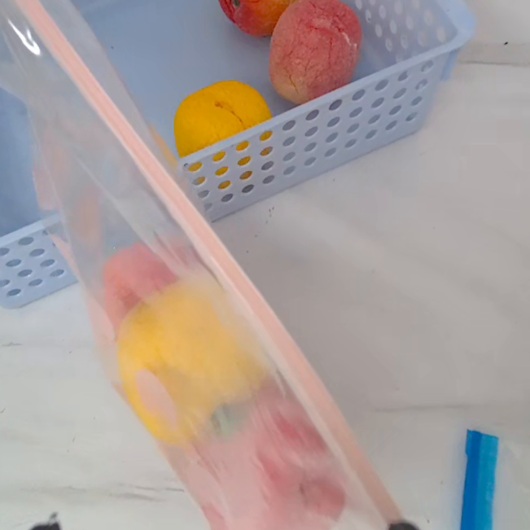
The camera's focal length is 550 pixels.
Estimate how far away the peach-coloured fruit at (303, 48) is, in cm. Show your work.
Actual size ~ 5.9 cm
Endpoints: (271, 42), (358, 58)
Size in the image = sqrt((358 - 271)**2 + (58 - 42)**2) = 88 px
Distance from the camera = focal length * actual size / size in the image = 550 * 5.9 / 88 = 36.9 cm
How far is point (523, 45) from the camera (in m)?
0.40
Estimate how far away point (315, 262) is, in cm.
34.8
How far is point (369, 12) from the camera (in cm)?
39.8
